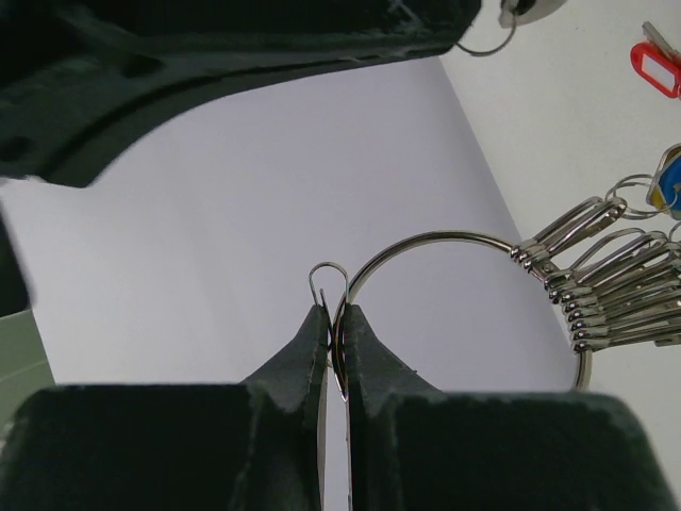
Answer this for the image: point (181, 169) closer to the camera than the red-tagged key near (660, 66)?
no
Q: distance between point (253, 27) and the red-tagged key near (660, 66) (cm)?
It's about 28.3 cm.
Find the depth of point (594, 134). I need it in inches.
Looks like 14.1 in.
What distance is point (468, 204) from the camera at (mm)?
Around 707 mm.
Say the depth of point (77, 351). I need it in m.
Somewhere near 0.830 m.
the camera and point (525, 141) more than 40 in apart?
no
